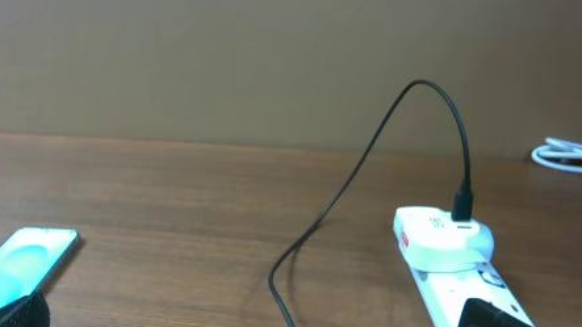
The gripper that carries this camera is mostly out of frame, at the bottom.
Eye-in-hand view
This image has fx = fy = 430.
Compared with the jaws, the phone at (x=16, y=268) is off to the left.
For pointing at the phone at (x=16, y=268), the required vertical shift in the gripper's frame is down.
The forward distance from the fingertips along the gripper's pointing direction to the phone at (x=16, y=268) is 9.2 inches.
